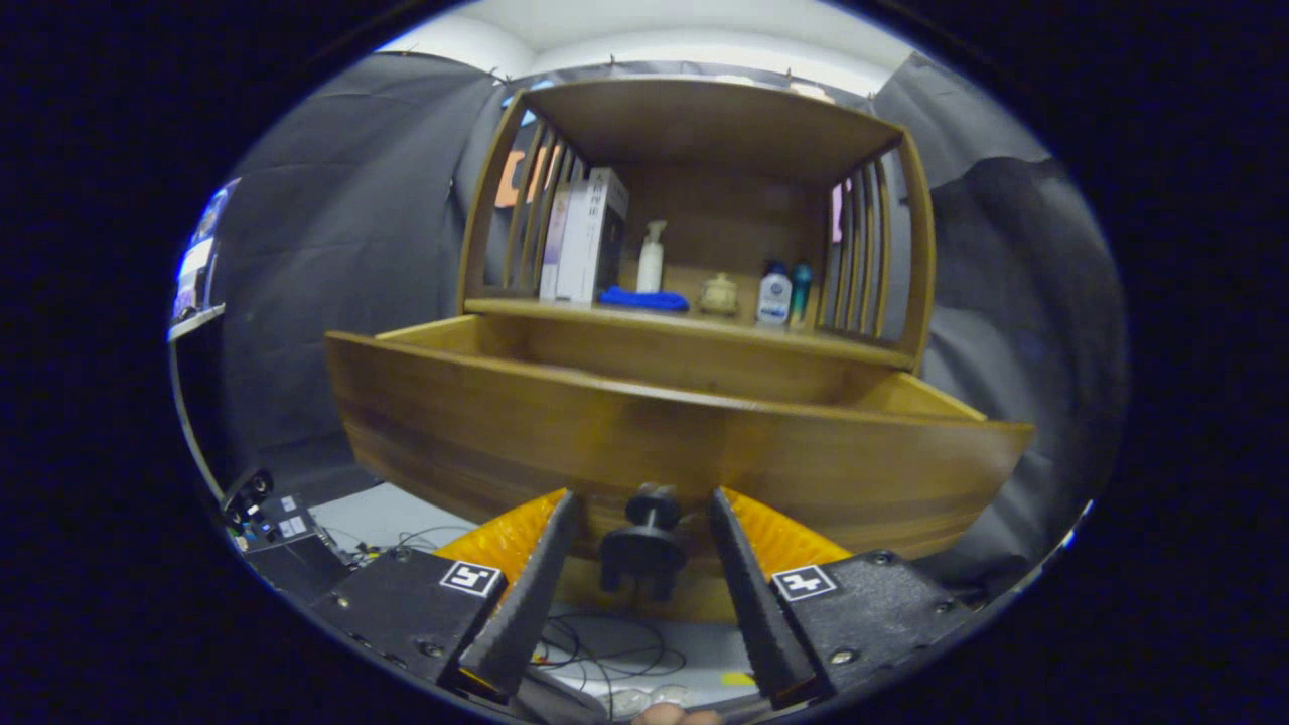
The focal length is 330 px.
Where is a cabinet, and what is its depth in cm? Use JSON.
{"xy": [705, 202], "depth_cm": 58.6}
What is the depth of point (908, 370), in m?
0.280
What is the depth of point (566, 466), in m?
0.143
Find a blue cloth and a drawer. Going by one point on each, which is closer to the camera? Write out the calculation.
Blue cloth: at (645, 299), depth ~ 52.0 cm
Drawer: at (665, 443), depth ~ 13.5 cm
Comparison: 13.5 < 52.0
Answer: drawer
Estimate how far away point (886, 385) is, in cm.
28.3
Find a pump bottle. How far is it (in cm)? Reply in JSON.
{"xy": [652, 257], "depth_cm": 58.0}
